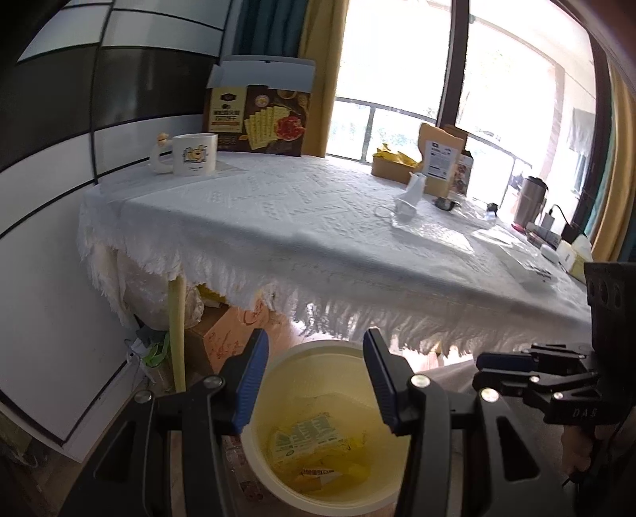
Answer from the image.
Find the depth of the cream round bin at pixel (318, 347).
12.4 in
Need depth of the crumpled white tissue at pixel (411, 194) from the camera.
15.3 in
The surface at (145, 332) and the surface at (385, 359): distance?
31.0 in
Depth of the cracker box at pixel (258, 119) from the viewer?
24.4 in
